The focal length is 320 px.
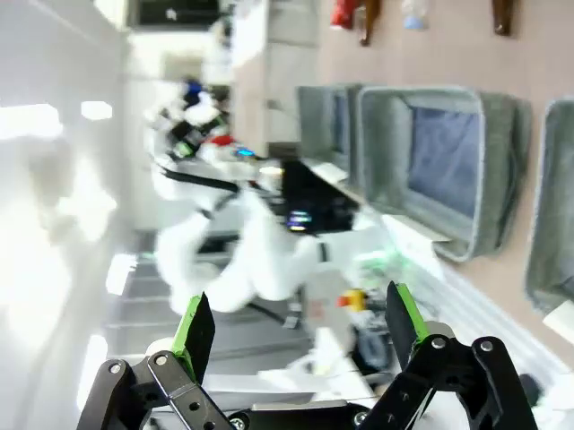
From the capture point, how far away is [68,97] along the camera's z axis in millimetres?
2670

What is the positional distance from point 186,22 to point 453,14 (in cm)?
517.9

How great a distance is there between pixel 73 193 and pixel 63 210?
33.5 cm

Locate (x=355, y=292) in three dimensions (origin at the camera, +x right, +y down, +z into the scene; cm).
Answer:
(23.0, 24.0, 106.7)

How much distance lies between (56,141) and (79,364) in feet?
6.827

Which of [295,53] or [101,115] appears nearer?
[295,53]

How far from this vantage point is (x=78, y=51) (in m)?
2.769

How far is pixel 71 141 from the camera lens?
2.788m

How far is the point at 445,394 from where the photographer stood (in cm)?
68.4

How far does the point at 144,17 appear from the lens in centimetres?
411.4

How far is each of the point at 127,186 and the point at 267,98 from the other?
13.304 feet

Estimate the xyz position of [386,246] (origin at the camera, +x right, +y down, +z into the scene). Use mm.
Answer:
(288, 74, 922)

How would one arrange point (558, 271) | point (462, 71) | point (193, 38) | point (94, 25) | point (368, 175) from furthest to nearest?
point (193, 38), point (94, 25), point (368, 175), point (462, 71), point (558, 271)

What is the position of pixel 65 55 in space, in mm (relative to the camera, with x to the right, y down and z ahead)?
(-2285, -1708, 2477)

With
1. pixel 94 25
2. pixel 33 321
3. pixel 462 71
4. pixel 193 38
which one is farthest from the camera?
pixel 193 38

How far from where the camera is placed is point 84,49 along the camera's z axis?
294.2 cm

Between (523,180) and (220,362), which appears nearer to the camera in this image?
(523,180)

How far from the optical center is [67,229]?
263.4 cm

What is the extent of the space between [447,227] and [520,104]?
22.8 cm

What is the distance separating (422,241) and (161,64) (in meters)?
5.279

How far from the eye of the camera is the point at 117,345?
309.4 cm

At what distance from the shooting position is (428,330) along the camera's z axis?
103mm

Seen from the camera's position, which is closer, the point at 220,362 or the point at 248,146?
the point at 248,146
